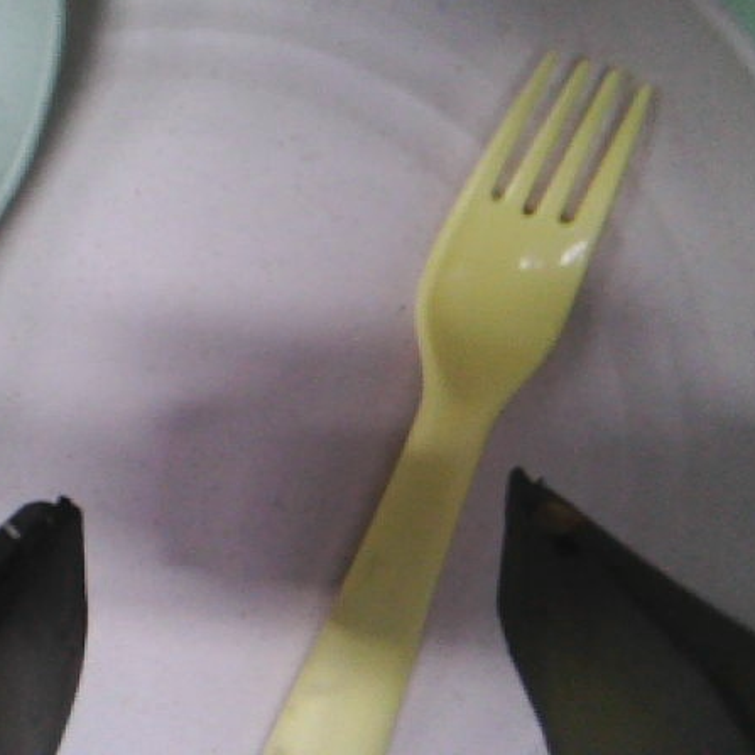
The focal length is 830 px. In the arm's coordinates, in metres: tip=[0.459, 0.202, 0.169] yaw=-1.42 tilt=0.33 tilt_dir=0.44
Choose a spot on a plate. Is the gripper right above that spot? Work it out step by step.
Plate: at (173, 348)
Where the gripper would land: (311, 489)
Gap right in the image ≈ -0.025 m
Gap up in the image ≈ 0.027 m
Image right, in the arm's axes = (cos(yaw), sin(yaw)) = (cos(-1.42), sin(-1.42)) = (0.150, -0.989)
Image up, in the arm's axes = (-sin(yaw), cos(yaw)) = (0.989, 0.150)
Move = gap right * image right + gap up * image up = -0.025 * (0.150, -0.989) + 0.027 * (0.989, 0.150) = (0.023, 0.029) m
Target = tip + move = (0.459, 0.202) + (0.023, 0.029) = (0.482, 0.231) m
Distance to move = sqrt(0.023^2 + 0.029^2) = 0.037 m
Lined up (within 0.02 m)? 0.037 >= 0.02, so no
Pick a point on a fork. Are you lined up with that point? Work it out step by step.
Fork: at (507, 260)
Where the gripper would land: (311, 489)
Gap right in the image ≈ 0.035 m
Gap up in the image ≈ 0.042 m
Image right, in the arm's axes = (cos(yaw), sin(yaw)) = (cos(-1.42), sin(-1.42)) = (0.150, -0.989)
Image up, in the arm's axes = (-sin(yaw), cos(yaw)) = (0.989, 0.150)
Move = gap right * image right + gap up * image up = 0.035 * (0.150, -0.989) + 0.042 * (0.989, 0.150) = (0.047, -0.028) m
Target = tip + move = (0.459, 0.202) + (0.047, -0.028) = (0.506, 0.174) m
Distance to move = sqrt(0.047^2 + (-0.028)^2) = 0.055 m
Lined up (within 0.02 m)? 0.055 >= 0.02, so no
